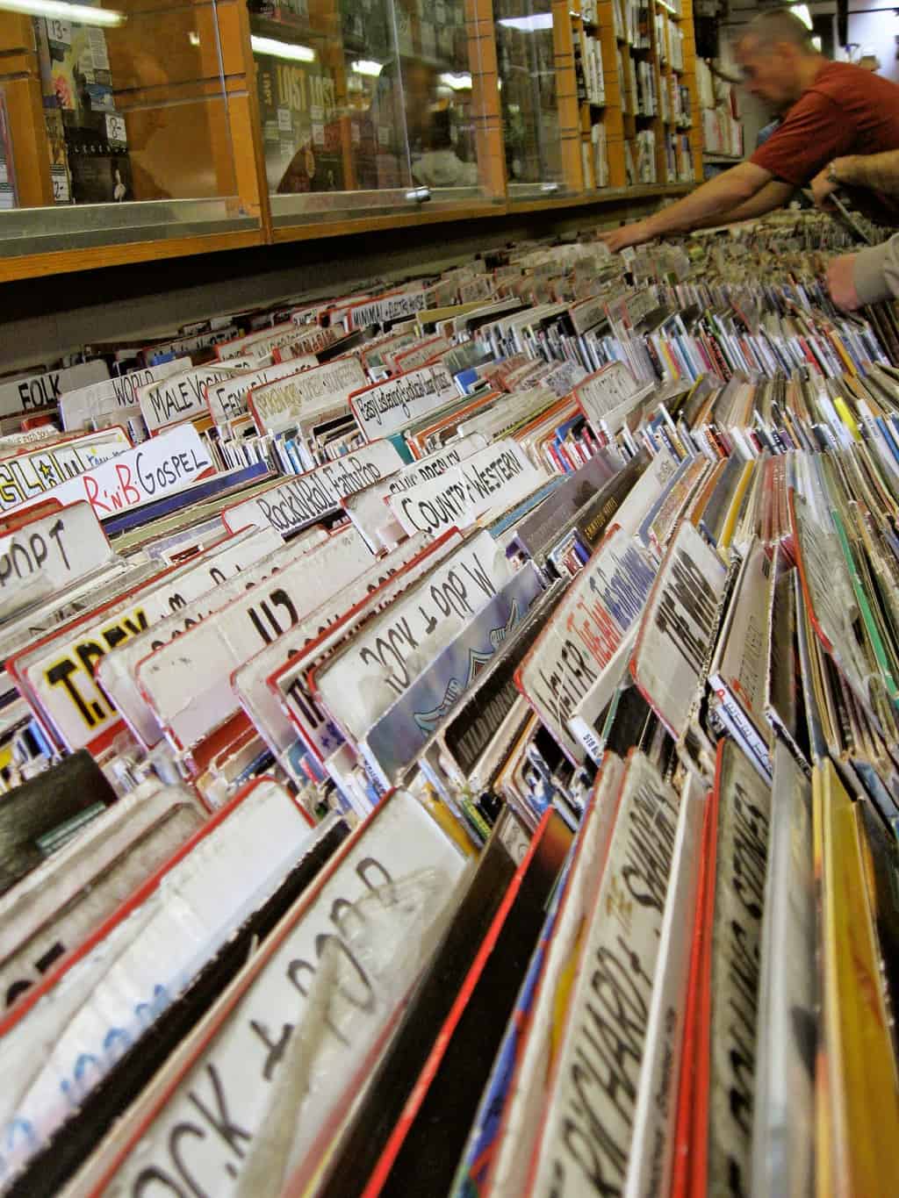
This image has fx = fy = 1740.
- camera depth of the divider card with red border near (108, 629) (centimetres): 160
